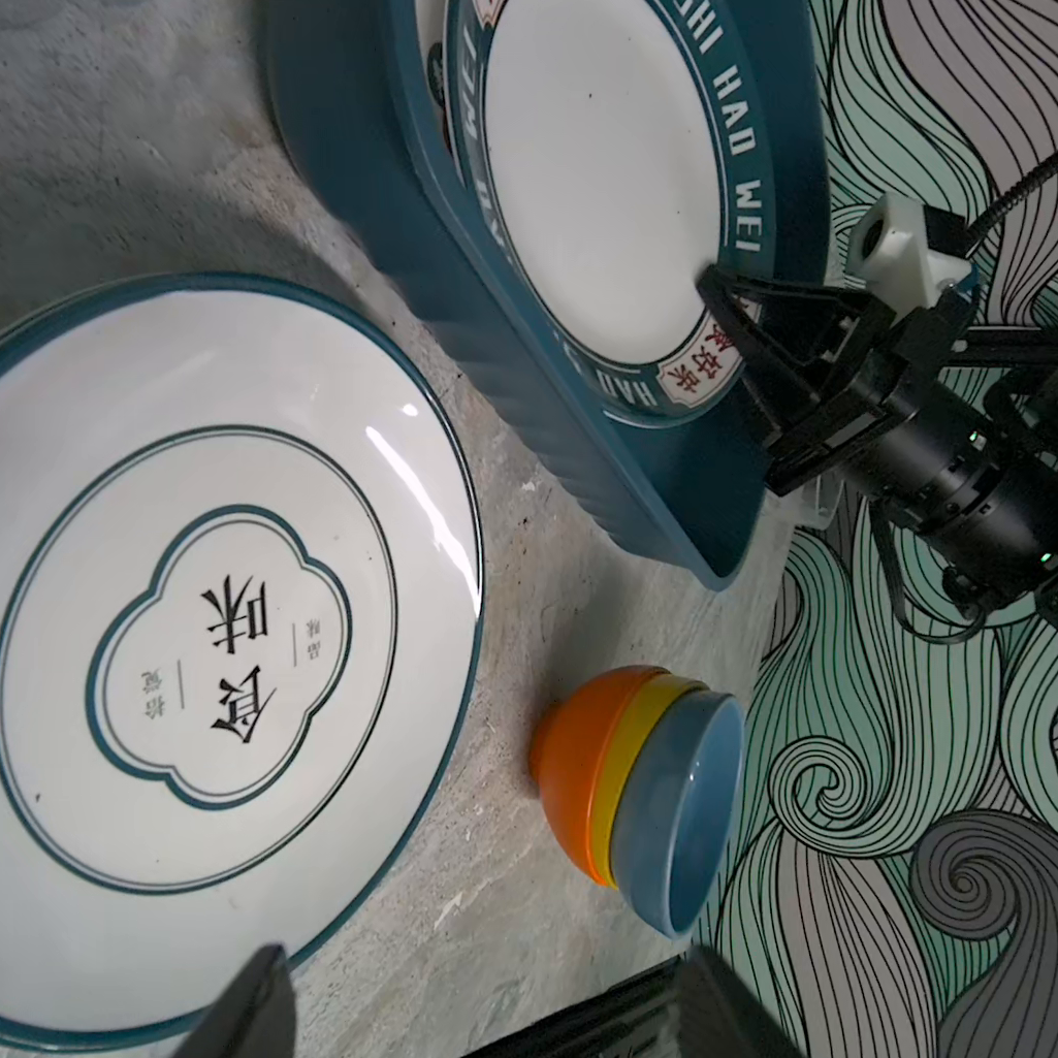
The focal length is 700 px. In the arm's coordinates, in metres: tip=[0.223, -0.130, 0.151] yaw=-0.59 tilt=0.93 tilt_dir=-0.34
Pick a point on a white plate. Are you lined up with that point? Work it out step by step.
White plate: pixel (139, 632)
Spot straight below the gripper: (49, 710)
Gap right in the image ≈ 0.025 m
Gap up in the image ≈ 0.013 m
Image right, in the arm's axes = (cos(yaw), sin(yaw)) = (cos(-0.59), sin(-0.59)) = (0.831, -0.556)
Image up, in the arm's axes = (-sin(yaw), cos(yaw)) = (0.556, 0.831)
Move = gap right × image right + gap up × image up = 0.025 × (0.831, -0.556) + 0.013 × (0.556, 0.831) = (0.028, -0.003) m
Goal = tip + move = (0.223, -0.130) + (0.028, -0.003) = (0.251, -0.133) m
Distance to move = √(0.028² + (-0.003)²) = 0.028 m
Lined up (within 0.02 m)? 0.028 ≥ 0.02, so no
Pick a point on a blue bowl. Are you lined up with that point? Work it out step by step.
Blue bowl: pixel (676, 808)
Spot straight below the gripper: (49, 710)
Gap right in the image ≈ 0.208 m
Gap up in the image ≈ -0.099 m
Image right, in the arm's axes = (cos(yaw), sin(yaw)) = (cos(-0.59), sin(-0.59)) = (0.831, -0.556)
Image up, in the arm's axes = (-sin(yaw), cos(yaw)) = (0.556, 0.831)
Move = gap right × image right + gap up × image up = 0.208 × (0.831, -0.556) + (-0.099) × (0.556, 0.831) = (0.118, -0.198) m
Goal = tip + move = (0.223, -0.130) + (0.118, -0.198) = (0.341, -0.328) m
Distance to move = √(0.118² + (-0.198)²) = 0.230 m
Lined up (within 0.02 m)? 0.230 ≥ 0.02, so no
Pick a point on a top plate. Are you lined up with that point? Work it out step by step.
Top plate: pixel (600, 77)
Spot straight below the gripper: (49, 710)
Gap right in the image ≈ 0.234 m
Gap up in the image ≈ 0.189 m
Image right, in the arm's axes = (cos(yaw), sin(yaw)) = (cos(-0.59), sin(-0.59)) = (0.831, -0.556)
Image up, in the arm's axes = (-sin(yaw), cos(yaw)) = (0.556, 0.831)
Move = gap right × image right + gap up × image up = 0.234 × (0.831, -0.556) + 0.189 × (0.556, 0.831) = (0.300, 0.027) m
Goal = tip + move = (0.223, -0.130) + (0.300, 0.027) = (0.523, -0.103) m
Distance to move = √(0.300² + 0.027²) = 0.301 m
Lined up (within 0.02 m)? 0.301 ≥ 0.02, so no
